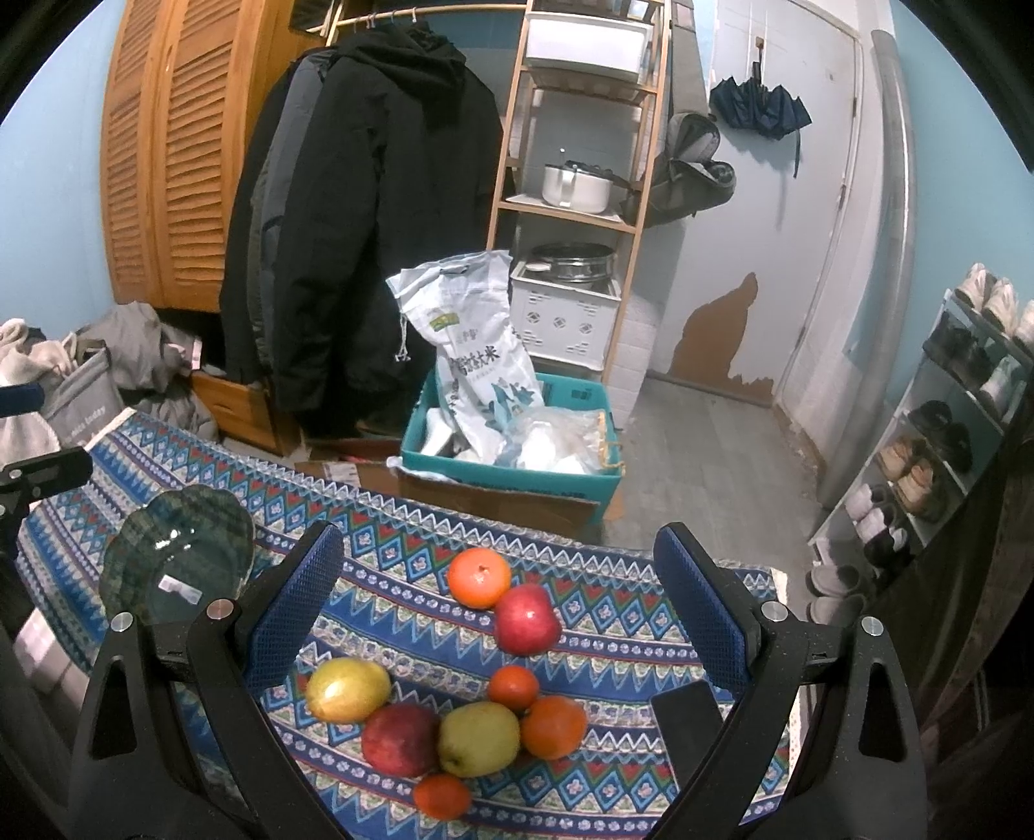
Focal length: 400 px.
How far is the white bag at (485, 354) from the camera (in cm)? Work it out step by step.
Physical span ≈ 28.4 cm
Edges: (444, 260), (513, 417)
Span in the image = √((513 - 444)² + (417 - 260)²) = 171 px
Depth = focal length × physical span / span in the image = 400 × 28.4 / 171 = 66.4 cm
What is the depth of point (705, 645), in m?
0.073
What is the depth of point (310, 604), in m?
0.086
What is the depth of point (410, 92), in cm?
53.6
